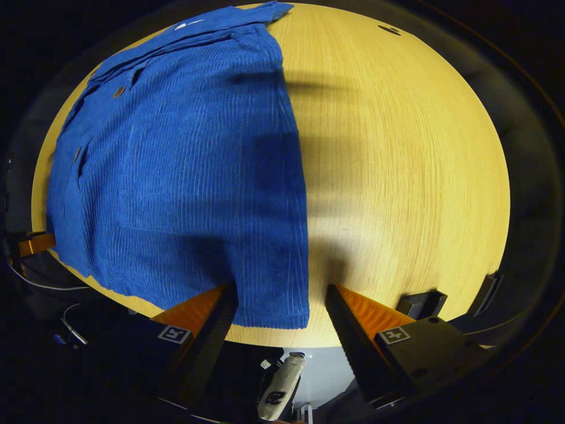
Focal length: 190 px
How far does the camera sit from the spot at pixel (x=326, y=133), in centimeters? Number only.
12.7

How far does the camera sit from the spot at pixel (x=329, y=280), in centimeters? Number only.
12.9

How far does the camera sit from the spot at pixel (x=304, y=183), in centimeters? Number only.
12.0

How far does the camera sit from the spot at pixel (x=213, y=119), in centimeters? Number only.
12.1

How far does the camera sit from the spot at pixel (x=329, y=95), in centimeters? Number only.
12.7

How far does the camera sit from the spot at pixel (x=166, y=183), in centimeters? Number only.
12.4

